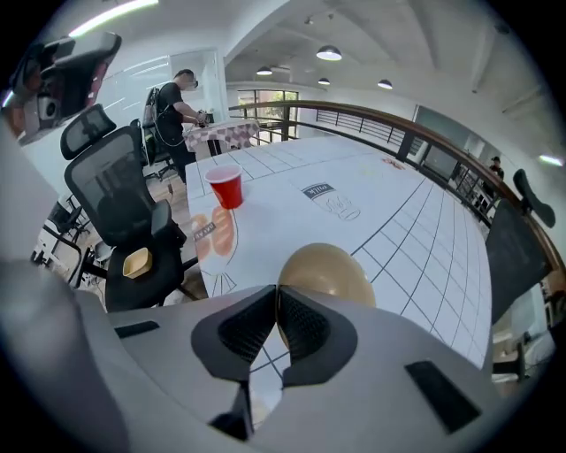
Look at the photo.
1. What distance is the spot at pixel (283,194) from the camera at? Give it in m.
Approximately 0.316 metres
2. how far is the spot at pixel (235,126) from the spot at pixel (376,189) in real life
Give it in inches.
Approximately 56.1 inches
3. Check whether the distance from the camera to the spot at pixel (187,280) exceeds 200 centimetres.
No
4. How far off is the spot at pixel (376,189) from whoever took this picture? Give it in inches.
Approximately 13.7 inches
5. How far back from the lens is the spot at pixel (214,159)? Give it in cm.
Approximately 48.7 centimetres
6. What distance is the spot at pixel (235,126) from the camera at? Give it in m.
Approximately 1.165 metres
